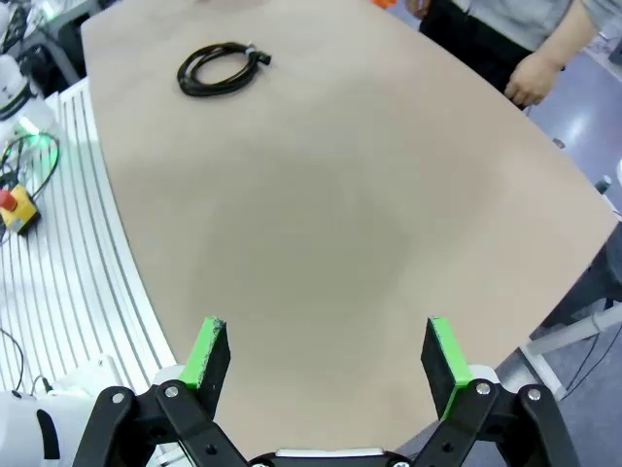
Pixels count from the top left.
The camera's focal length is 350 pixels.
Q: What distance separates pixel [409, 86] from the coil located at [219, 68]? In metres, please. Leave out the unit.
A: 0.317
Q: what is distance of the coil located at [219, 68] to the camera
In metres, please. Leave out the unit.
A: 0.536
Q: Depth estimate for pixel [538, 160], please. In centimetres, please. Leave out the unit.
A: 43.0
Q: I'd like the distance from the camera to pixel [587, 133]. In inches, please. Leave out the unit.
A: 63.5
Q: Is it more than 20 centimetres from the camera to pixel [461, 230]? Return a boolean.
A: True
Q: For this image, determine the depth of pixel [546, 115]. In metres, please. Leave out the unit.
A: 1.679
